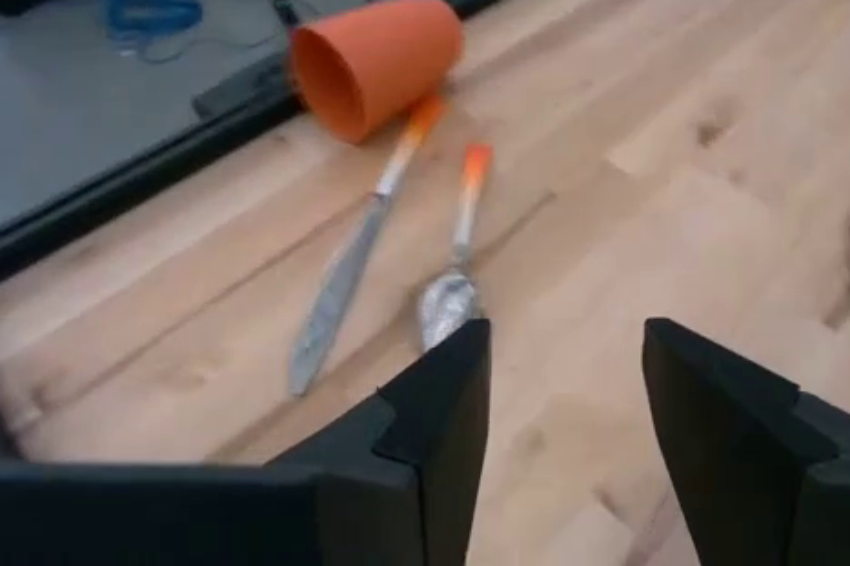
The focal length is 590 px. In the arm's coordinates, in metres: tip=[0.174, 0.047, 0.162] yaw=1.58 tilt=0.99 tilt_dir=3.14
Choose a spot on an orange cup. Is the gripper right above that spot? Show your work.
Orange cup: pixel (374, 66)
Where the gripper would land: (533, 537)
Offset right in the image ~ -0.096 m
Offset up in the image ~ 0.257 m
Image right, in the arm's axes = (cos(yaw), sin(yaw)) = (cos(1.58), sin(1.58)) = (-0.009, 1.000)
Image up, in the arm's axes = (-sin(yaw), cos(yaw)) = (-1.000, -0.009)
Move = offset right * image right + offset up * image up = -0.096 * (-0.009, 1.000) + 0.257 * (-1.000, -0.009) = (-0.256, -0.098) m
New position = tip + move = (0.174, 0.047) + (-0.256, -0.098) = (-0.082, -0.051) m
Distance to move = sqrt((-0.256)**2 + (-0.098)**2) = 0.274 m
Lined up (within 0.02 m)? 0.274 >= 0.02, so no
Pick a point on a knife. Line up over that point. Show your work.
Knife: pixel (355, 257)
Where the gripper would land: (533, 537)
Offset right in the image ~ -0.101 m
Offset up in the image ~ 0.150 m
Image right, in the arm's axes = (cos(yaw), sin(yaw)) = (cos(1.58), sin(1.58)) = (-0.009, 1.000)
Image up, in the arm's axes = (-sin(yaw), cos(yaw)) = (-1.000, -0.009)
Move = offset right * image right + offset up * image up = -0.101 * (-0.009, 1.000) + 0.150 * (-1.000, -0.009) = (-0.149, -0.102) m
New position = tip + move = (0.174, 0.047) + (-0.149, -0.102) = (0.025, -0.055) m
Distance to move = sqrt((-0.149)**2 + (-0.102)**2) = 0.181 m
Lined up to begin with (within 0.02 m)? 0.181 >= 0.02, so no
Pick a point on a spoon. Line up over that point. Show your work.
Spoon: pixel (455, 266)
Where the gripper would land: (533, 537)
Offset right in the image ~ -0.042 m
Offset up in the image ~ 0.144 m
Image right, in the arm's axes = (cos(yaw), sin(yaw)) = (cos(1.58), sin(1.58)) = (-0.009, 1.000)
Image up, in the arm's axes = (-sin(yaw), cos(yaw)) = (-1.000, -0.009)
Move = offset right * image right + offset up * image up = -0.042 * (-0.009, 1.000) + 0.144 * (-1.000, -0.009) = (-0.144, -0.043) m
New position = tip + move = (0.174, 0.047) + (-0.144, -0.043) = (0.030, 0.004) m
Distance to move = sqrt((-0.144)**2 + (-0.043)**2) = 0.150 m
Lined up to begin with (within 0.02 m)? 0.150 >= 0.02, so no
